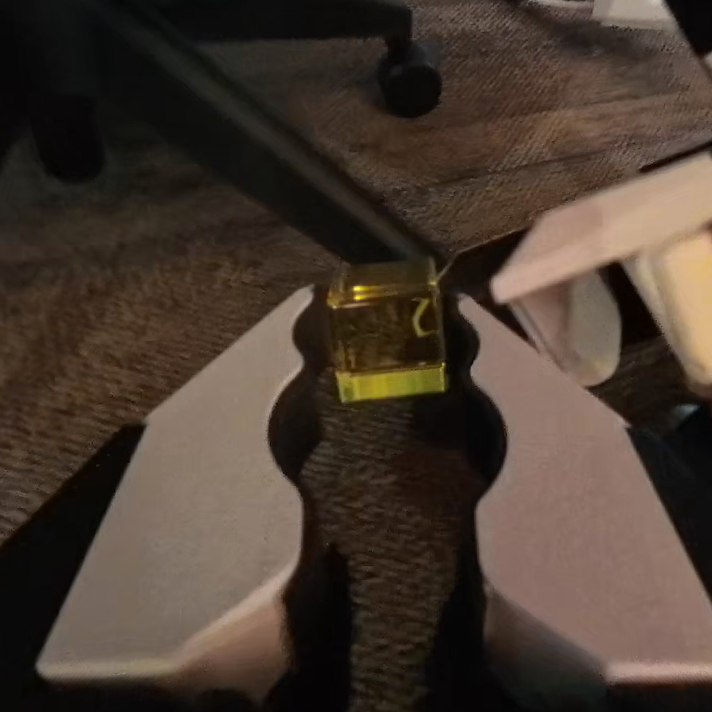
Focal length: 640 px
Depth-wise, which is further back, the point at (382, 370) or the white plug at (628, 5)? -> The more distant is the white plug at (628, 5).
the point at (287, 333) vs the point at (517, 644), which is further away -> The farther one is the point at (287, 333).
In this picture, how far from the camera is the point at (358, 682)? -> Approximately 34.0 centimeters.
Compute the norm of the vector from the point at (358, 682) to the white plug at (628, 5). -> Roughly 73.5 centimeters in a straight line.
Say the depth of the point at (205, 694). -> I'd say 6.4 centimeters.
Not the pixel distance, the real one: how far is the point at (295, 544) from the point at (382, 370)? -> My estimate is 6.9 centimeters.
How far away does the point at (295, 544) sit from the point where this was shot? -> Around 7.7 centimeters.
